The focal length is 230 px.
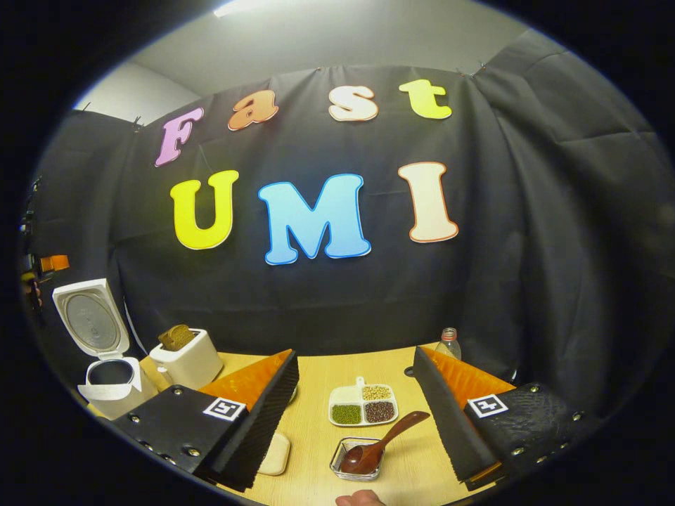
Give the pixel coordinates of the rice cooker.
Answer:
(106,351)

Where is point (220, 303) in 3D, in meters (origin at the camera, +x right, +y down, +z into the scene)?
(-0.439, 0.210, 0.743)

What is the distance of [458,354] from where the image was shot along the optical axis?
1.234ft

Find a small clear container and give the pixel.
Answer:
(338, 457)

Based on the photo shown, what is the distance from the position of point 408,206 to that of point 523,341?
70.5 cm

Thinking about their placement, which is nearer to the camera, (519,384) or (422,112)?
(519,384)

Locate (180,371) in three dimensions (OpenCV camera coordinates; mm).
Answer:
(-438, 357, 420)

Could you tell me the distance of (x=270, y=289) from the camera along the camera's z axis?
2.428ft

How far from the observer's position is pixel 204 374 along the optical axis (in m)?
0.505

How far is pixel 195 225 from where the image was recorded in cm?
72.9

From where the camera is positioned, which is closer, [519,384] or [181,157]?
[519,384]

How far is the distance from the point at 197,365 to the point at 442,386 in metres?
0.685

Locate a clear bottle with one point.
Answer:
[448,344]

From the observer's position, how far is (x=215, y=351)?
60.9 cm

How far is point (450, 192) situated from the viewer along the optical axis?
0.705 m

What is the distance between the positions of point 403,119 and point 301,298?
84.9 centimetres

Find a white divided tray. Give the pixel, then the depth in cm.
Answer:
(363, 405), 41.6 cm

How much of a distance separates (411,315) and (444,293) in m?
0.145

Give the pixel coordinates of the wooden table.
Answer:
[317,435]

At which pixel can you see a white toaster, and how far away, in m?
(187,359), 0.458 m

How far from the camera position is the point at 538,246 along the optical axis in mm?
526

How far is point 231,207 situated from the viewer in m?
0.732
